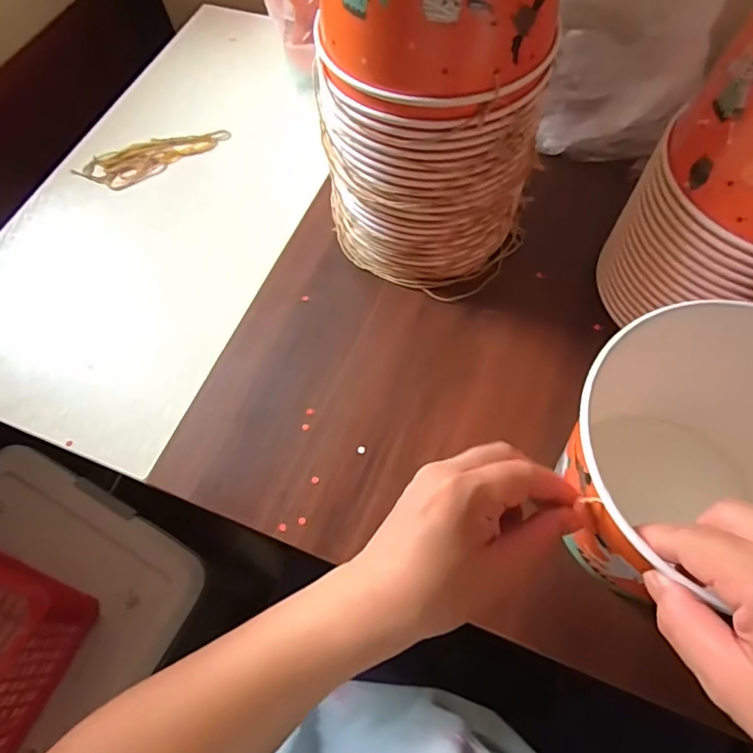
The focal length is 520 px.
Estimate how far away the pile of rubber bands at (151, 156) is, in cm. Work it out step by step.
Opposite edges: (87, 179), (230, 134)
Physical size ≈ 16.1 cm
Size in pixels = √((230 - 87)² + (179 - 134)²) = 150 px
Depth = focal length · physical size / size in pixels = 520 · 16.1 / 150 = 55.8 cm
